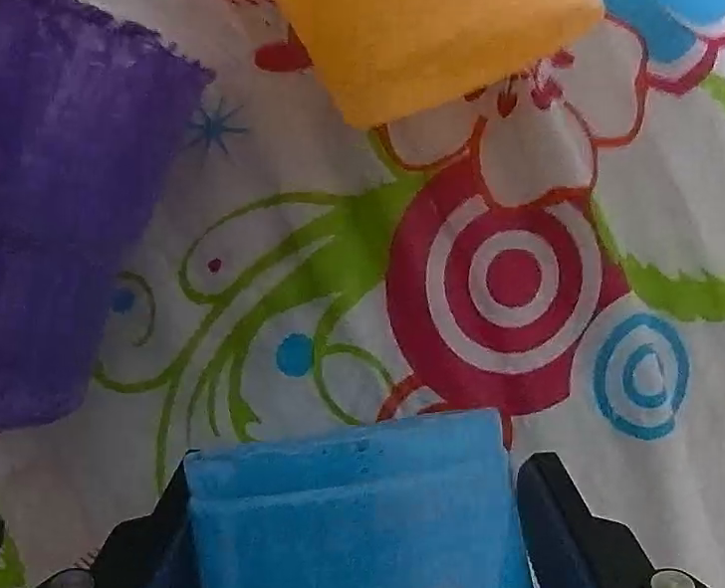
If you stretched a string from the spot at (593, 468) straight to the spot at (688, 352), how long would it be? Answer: Roughly 3.5 cm.
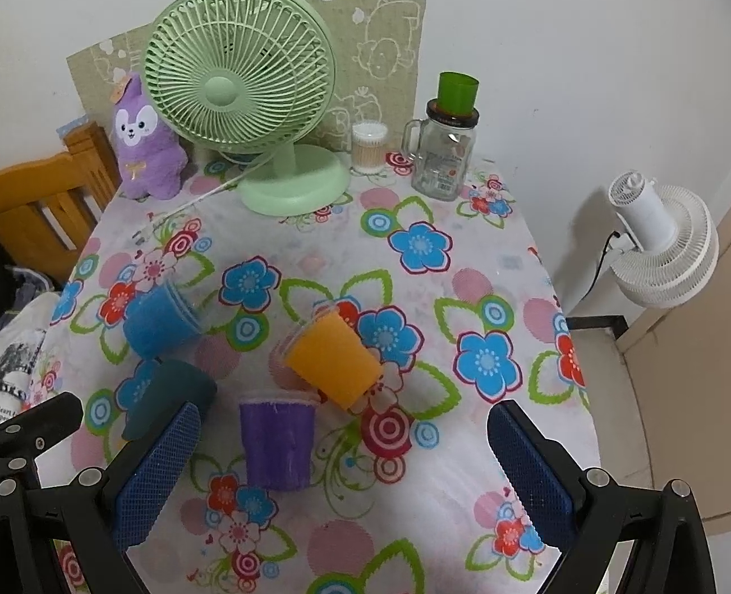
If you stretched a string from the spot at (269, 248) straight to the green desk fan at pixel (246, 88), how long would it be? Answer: Roughly 21.4 cm.
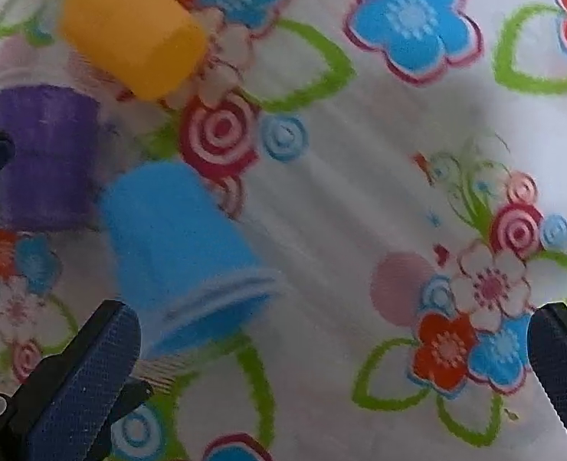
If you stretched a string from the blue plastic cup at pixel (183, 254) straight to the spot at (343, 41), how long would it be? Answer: Roughly 15.6 cm.
